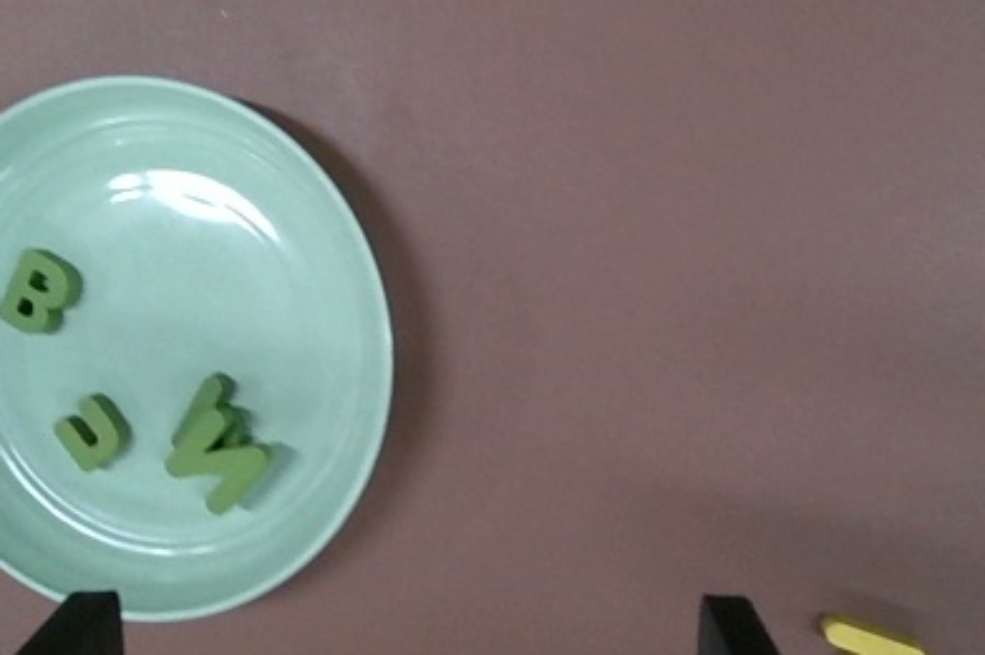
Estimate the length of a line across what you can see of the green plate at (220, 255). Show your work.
Actual size ≈ 19.7 cm
Edge pixels: (141, 79), (141, 618)
Size in the image = 618 - 79 = 539 px
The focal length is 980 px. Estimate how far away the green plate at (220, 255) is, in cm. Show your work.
Depth = focal length × actual size / size in the image = 980 × 19.7 / 539 = 35.8 cm
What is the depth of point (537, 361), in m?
0.35
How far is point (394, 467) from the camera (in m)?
0.36
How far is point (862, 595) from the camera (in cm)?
33.9
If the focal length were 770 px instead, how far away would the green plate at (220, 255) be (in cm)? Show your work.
Depth = focal length × actual size / size in the image = 770 × 19.7 / 539 = 28.1 cm
